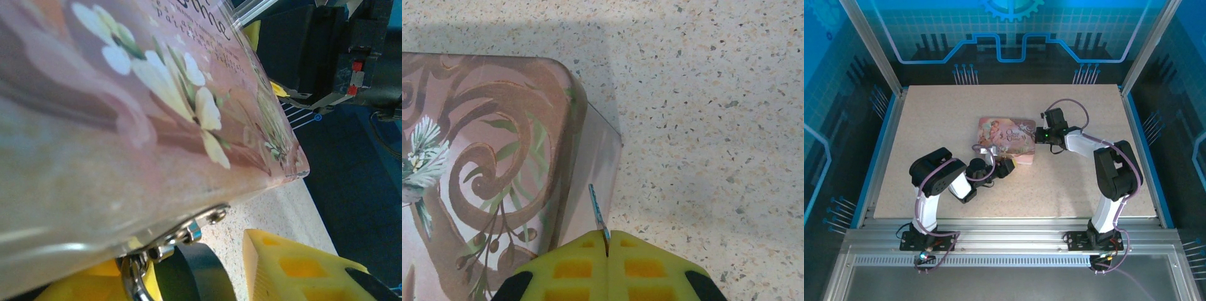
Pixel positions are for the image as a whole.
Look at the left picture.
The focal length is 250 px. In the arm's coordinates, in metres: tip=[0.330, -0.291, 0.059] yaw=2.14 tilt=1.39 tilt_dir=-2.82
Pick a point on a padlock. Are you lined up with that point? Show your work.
Padlock: at (137, 278)
Going straight down, the gripper lands at: (119, 266)
Error right in the image ≈ -0.031 m (measured in the arm's xy plane; from this camera angle, the point appears right of the landing spot)
Error up in the image ≈ -0.023 m
Image right, in the arm's axes = (cos(yaw), sin(yaw)) = (cos(2.14), sin(2.14)) = (-0.539, 0.842)
Image up, in the arm's axes = (-sin(yaw), cos(yaw)) = (-0.842, -0.539)
Move = error right × image right + error up × image up = -0.031 × (-0.539, 0.842) + (-0.023) × (-0.842, -0.539) = (0.036, -0.014) m
Goal = tip + move = (0.330, -0.291) + (0.036, -0.014) = (0.366, -0.305) m
Length of the move = √(0.036² + (-0.014)²) = 0.039 m
Lined up (within 0.02 m)? 0.039 ≥ 0.02, so no
